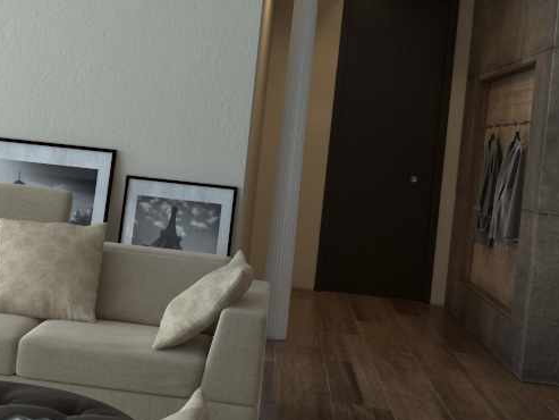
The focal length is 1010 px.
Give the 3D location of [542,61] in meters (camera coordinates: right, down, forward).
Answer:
(1.65, -0.94, 6.44)

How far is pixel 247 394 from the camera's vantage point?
410 cm

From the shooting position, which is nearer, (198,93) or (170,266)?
(170,266)

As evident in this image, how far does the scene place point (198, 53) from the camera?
6213 millimetres

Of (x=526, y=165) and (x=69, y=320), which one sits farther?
(x=526, y=165)

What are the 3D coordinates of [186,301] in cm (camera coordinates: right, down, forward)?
(-39, 38, 424)

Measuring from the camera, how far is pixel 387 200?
9.28 metres

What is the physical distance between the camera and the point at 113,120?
6242mm

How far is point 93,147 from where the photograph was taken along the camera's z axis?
6254 millimetres

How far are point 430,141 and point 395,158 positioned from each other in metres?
0.35

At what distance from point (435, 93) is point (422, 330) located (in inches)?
96.9

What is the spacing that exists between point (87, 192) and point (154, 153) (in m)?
0.48

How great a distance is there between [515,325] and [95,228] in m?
3.06

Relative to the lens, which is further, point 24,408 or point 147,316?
point 147,316

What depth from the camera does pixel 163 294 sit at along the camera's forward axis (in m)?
4.64

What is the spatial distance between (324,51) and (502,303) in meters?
2.93

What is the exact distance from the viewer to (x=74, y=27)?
6205 millimetres

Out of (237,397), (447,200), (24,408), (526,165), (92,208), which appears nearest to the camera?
(24,408)

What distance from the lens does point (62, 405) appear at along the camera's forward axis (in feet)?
10.7

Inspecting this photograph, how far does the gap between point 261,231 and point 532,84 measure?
304cm

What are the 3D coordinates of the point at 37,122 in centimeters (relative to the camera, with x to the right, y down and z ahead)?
(-153, -55, 625)

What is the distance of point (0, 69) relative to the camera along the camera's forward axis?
6.22 metres

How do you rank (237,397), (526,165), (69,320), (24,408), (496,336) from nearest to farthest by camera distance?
1. (24,408)
2. (237,397)
3. (69,320)
4. (526,165)
5. (496,336)
